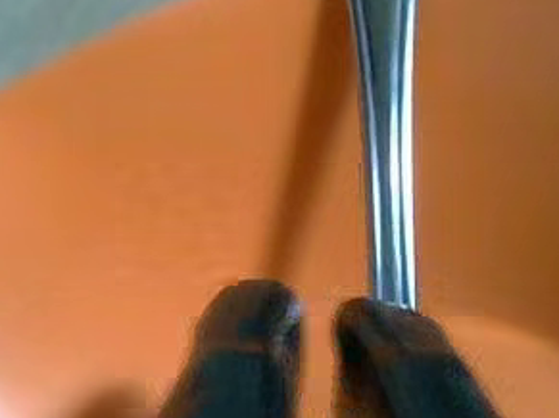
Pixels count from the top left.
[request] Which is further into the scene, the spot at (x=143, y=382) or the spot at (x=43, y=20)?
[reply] The spot at (x=43, y=20)
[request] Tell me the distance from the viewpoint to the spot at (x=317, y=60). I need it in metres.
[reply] 0.140 metres
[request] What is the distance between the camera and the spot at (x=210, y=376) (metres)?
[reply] 0.076 metres
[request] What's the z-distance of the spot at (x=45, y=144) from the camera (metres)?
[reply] 0.152 metres
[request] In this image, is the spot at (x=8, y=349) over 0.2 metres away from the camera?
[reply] No
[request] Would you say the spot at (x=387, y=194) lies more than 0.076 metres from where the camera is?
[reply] Yes
